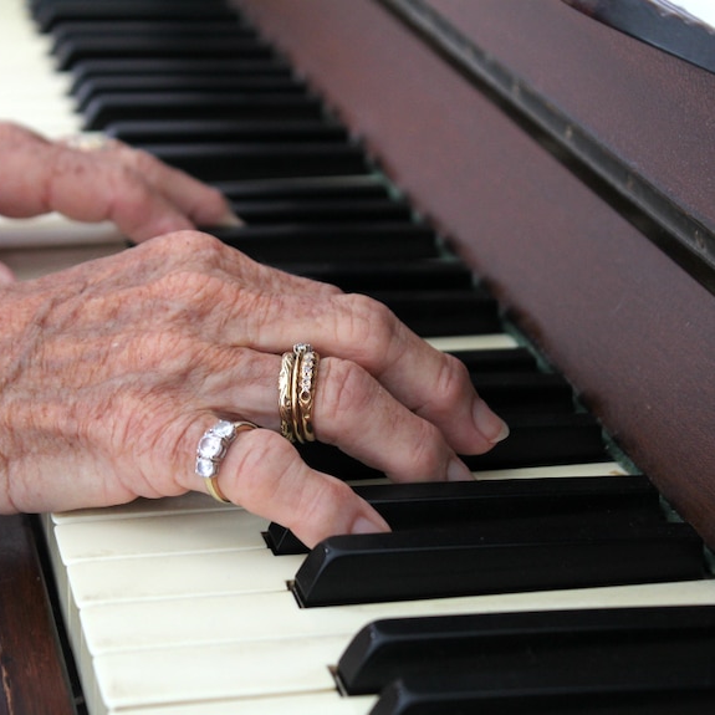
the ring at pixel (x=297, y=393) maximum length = 2.2 cm
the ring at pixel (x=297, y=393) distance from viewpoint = 43.3 cm
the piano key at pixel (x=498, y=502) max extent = 8.8 cm
